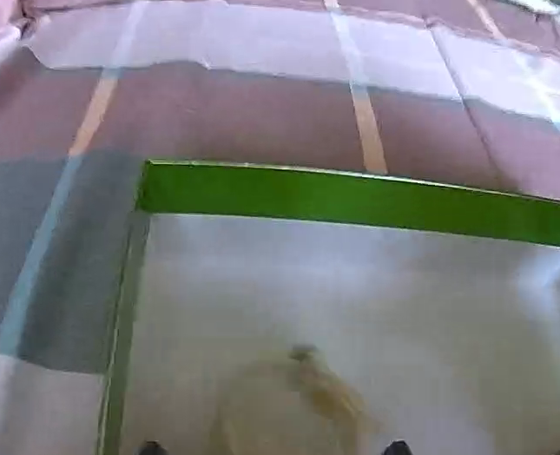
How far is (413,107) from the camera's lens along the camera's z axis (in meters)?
0.430

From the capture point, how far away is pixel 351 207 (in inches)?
10.35

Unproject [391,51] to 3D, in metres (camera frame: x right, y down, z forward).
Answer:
(0.106, -0.173, 0.492)

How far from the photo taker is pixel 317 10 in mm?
534

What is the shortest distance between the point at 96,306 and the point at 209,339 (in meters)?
0.062

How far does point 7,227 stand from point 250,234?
5.89 inches

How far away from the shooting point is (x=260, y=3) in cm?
52.9

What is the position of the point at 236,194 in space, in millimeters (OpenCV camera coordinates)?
(-20, -16, 254)

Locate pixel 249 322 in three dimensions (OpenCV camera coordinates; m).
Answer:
(-0.016, 0.048, 0.269)

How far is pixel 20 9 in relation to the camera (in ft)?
1.293

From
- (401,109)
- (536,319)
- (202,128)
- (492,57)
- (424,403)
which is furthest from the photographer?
(492,57)

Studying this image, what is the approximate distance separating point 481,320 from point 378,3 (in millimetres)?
420

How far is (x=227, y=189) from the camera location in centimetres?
25.2

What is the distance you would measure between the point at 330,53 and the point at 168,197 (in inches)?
11.04

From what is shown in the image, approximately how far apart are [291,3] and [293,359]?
0.428m

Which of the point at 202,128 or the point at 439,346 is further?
the point at 202,128

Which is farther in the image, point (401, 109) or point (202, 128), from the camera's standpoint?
point (401, 109)

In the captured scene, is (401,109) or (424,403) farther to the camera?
(401,109)

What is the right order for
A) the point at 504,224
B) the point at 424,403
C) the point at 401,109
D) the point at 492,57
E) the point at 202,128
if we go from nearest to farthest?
the point at 424,403 → the point at 504,224 → the point at 202,128 → the point at 401,109 → the point at 492,57

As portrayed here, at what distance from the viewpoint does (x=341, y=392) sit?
22.9 cm

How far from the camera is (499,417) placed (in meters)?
0.250

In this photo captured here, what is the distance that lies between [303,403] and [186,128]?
0.740 feet

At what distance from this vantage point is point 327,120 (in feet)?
1.310
